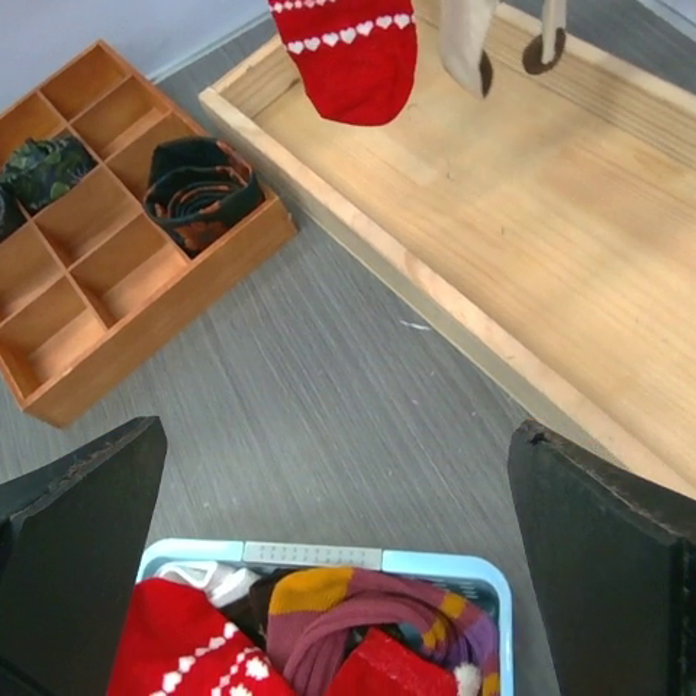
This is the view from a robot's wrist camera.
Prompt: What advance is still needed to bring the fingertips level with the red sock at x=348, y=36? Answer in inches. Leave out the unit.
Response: 11.0

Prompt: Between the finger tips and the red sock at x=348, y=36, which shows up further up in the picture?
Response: The red sock at x=348, y=36

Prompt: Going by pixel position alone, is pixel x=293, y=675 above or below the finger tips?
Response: Below

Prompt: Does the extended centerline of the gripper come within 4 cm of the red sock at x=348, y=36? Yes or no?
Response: Yes

